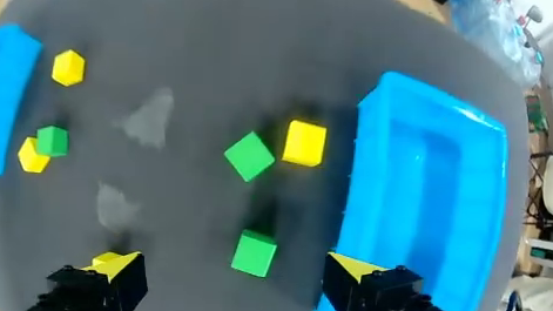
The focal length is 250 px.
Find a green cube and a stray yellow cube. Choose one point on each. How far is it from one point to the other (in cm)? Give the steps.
Green cube: at (250, 157), depth ≈ 19.4 cm
Stray yellow cube: at (33, 161), depth ≈ 21.5 cm
Gap in the image plane ≈ 25.5 cm
Depth gap = 21.5 − 19.4 = 2.1 cm
Straight-line distance = √(gap in the image plane² + depth gap²) = √(25.5² + 2.1²) = 25.6 cm
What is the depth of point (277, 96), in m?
0.23
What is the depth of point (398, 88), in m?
0.15
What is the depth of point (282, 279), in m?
0.21
